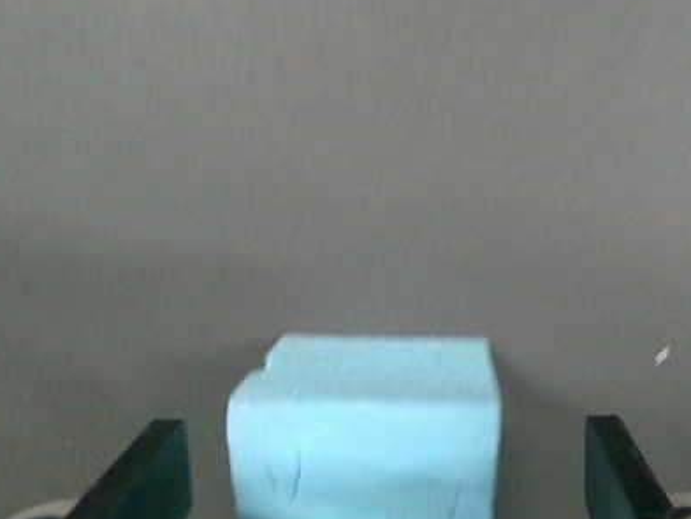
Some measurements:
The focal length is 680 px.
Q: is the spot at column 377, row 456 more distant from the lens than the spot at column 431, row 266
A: No
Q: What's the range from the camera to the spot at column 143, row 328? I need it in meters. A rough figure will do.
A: 0.21 m
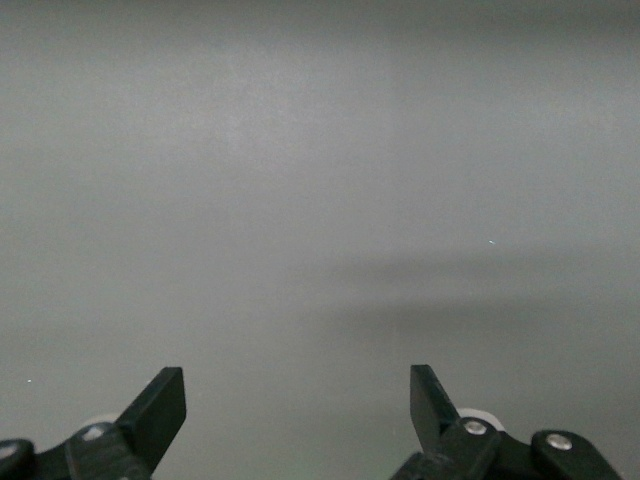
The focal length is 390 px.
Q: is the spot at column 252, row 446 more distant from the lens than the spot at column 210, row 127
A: Yes
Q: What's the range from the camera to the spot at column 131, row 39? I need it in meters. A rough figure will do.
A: 0.51 m
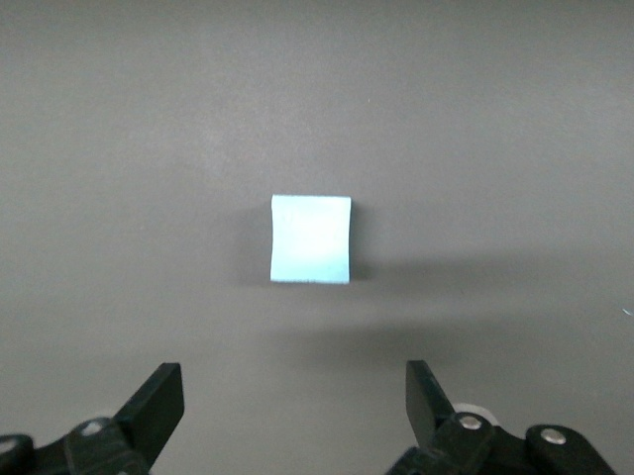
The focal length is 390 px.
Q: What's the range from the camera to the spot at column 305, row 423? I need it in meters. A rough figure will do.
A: 0.35 m
